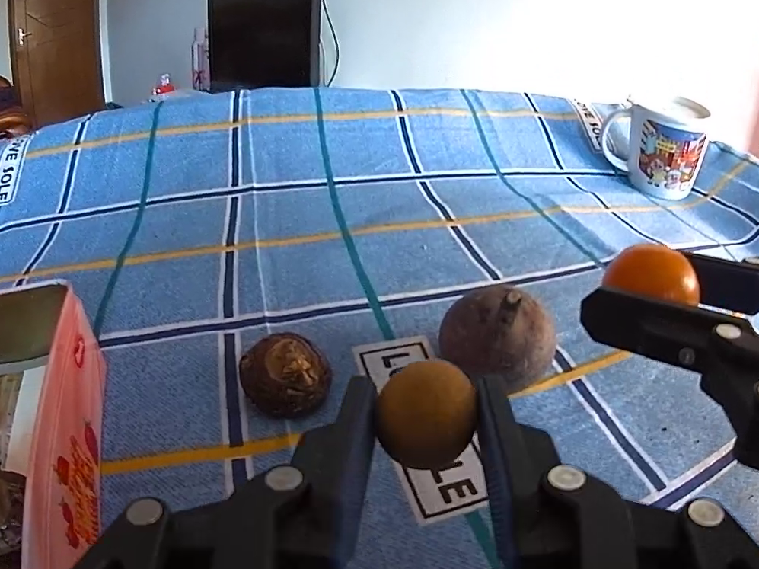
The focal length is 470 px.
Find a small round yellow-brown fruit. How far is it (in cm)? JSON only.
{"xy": [428, 403], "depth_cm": 10.7}
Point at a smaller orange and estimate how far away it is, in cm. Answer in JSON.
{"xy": [643, 269], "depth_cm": 13.7}
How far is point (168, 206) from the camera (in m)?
0.316
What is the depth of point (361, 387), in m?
0.112
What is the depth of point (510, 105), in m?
0.471
